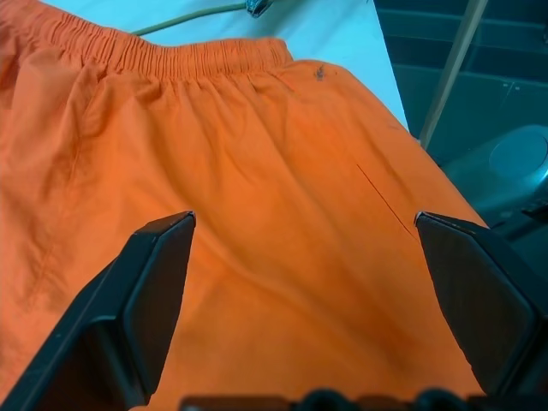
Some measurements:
Next: pixel (x=202, y=84) or pixel (x=62, y=334), which is closer to the camera? Tell me briefly. -> Pixel (x=62, y=334) is closer to the camera.
I'd like the distance from the camera to pixel (x=364, y=65). Tell me briefly. -> 0.27 m or so.
Which sits in front relative to the camera, pixel (x=247, y=207) or pixel (x=140, y=134)? Tell me briefly. -> Pixel (x=247, y=207), by the look of it.
